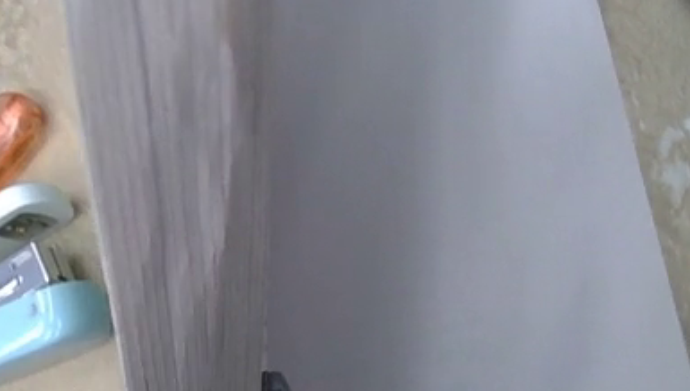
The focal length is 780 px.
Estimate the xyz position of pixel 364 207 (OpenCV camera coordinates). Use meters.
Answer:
(0.005, 0.004, 0.222)

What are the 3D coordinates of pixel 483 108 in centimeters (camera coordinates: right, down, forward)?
(3.7, -2.3, 21.9)

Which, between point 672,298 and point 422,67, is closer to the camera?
point 672,298

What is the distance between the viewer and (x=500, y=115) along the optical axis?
217mm

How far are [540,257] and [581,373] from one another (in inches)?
1.23

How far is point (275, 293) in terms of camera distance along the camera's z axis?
0.223m

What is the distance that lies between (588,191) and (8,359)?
16.7cm

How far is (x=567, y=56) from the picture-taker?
0.216 m

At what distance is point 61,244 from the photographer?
243mm

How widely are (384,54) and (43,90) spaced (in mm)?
116

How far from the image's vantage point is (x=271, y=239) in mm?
226

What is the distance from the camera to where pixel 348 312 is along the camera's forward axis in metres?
0.217

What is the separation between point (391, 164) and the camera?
8.75 inches

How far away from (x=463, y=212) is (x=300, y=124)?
5.4 centimetres

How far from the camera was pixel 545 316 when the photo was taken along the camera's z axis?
0.204 metres

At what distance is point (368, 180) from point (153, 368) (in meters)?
0.131

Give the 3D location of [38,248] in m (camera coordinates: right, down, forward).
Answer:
(-0.091, 0.016, 0.221)

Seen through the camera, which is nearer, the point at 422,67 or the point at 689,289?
the point at 689,289

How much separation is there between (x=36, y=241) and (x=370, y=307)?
0.110m

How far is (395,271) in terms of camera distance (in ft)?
0.709
